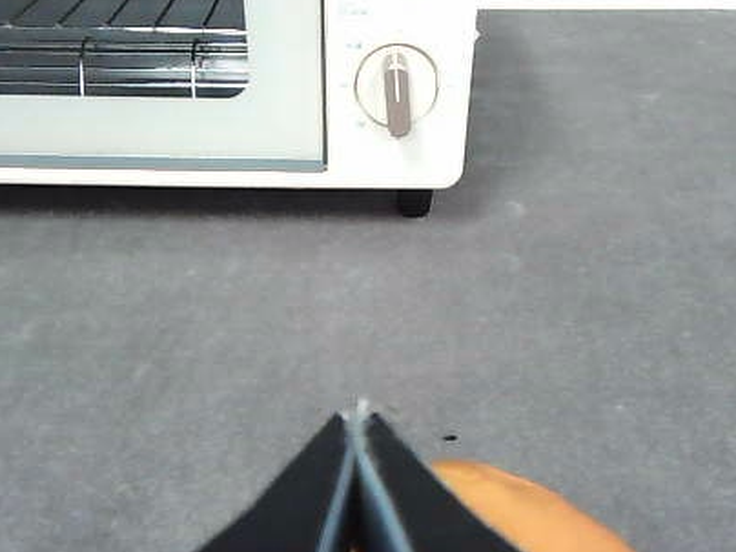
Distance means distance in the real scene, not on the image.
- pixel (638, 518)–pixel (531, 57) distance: 435 mm
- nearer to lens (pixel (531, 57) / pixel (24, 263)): Pixel (24, 263)
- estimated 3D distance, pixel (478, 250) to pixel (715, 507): 166 mm
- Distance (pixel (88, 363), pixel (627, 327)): 222 mm
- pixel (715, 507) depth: 273 mm
